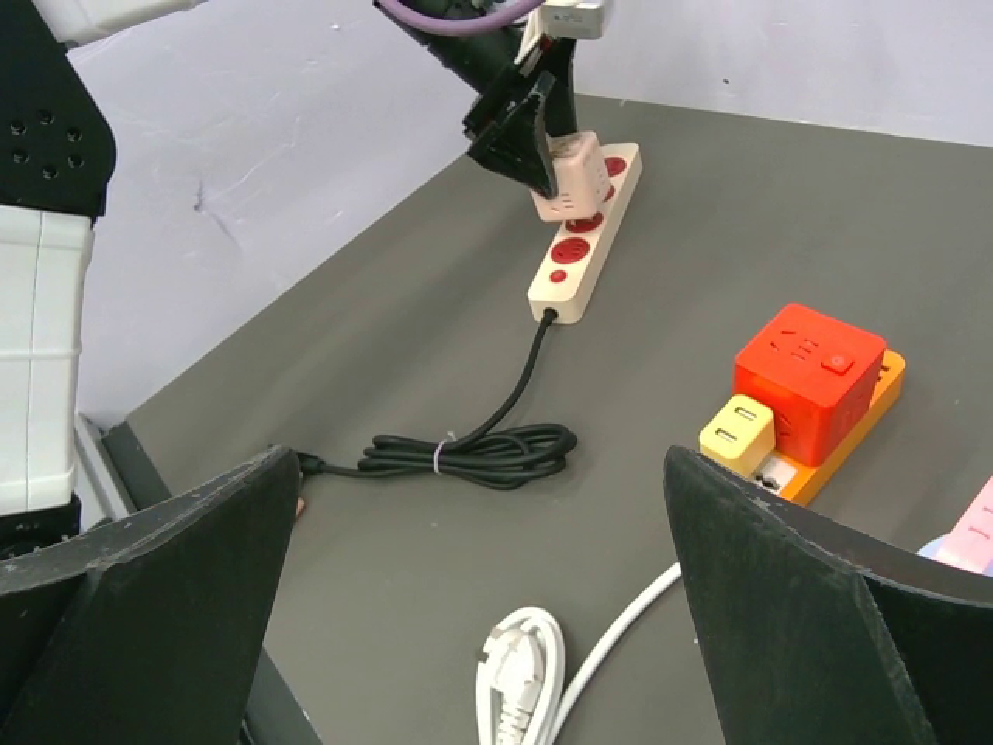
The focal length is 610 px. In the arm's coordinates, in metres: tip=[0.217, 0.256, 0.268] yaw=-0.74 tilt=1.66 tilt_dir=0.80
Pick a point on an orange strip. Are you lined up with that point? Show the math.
Orange strip: pixel (846, 446)
Spot straight below the gripper: (627, 742)
Offset right in the image ≈ 0.160 m
Offset up in the image ≈ 0.139 m
Image right, in the arm's axes = (cos(yaw), sin(yaw)) = (cos(-0.74), sin(-0.74)) = (0.738, -0.674)
Image up, in the arm's axes = (-sin(yaw), cos(yaw)) = (0.674, 0.738)
Move = offset right × image right + offset up × image up = 0.160 × (0.738, -0.674) + 0.139 × (0.674, 0.738) = (0.212, -0.005) m
New position = tip + move = (0.217, 0.256) + (0.212, -0.005) = (0.429, 0.251) m
Length of the move = √(0.212² + (-0.005)²) = 0.212 m
Lined up (within 0.02 m)? 0.212 ≥ 0.02, so no
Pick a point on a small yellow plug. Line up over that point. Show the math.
Small yellow plug: pixel (740, 430)
Spot straight below the gripper: (627, 742)
Offset right in the image ≈ 0.093 m
Offset up in the image ≈ 0.126 m
Image right, in the arm's axes = (cos(yaw), sin(yaw)) = (cos(-0.74), sin(-0.74)) = (0.738, -0.674)
Image up, in the arm's axes = (-sin(yaw), cos(yaw)) = (0.674, 0.738)
Move = offset right × image right + offset up × image up = 0.093 × (0.738, -0.674) + 0.126 × (0.674, 0.738) = (0.154, 0.030) m
New position = tip + move = (0.217, 0.256) + (0.154, 0.030) = (0.371, 0.286) m
Length of the move = √(0.154² + 0.030²) = 0.157 m
Lined up before moving (within 0.02 m)? 0.157 ≥ 0.02, so no
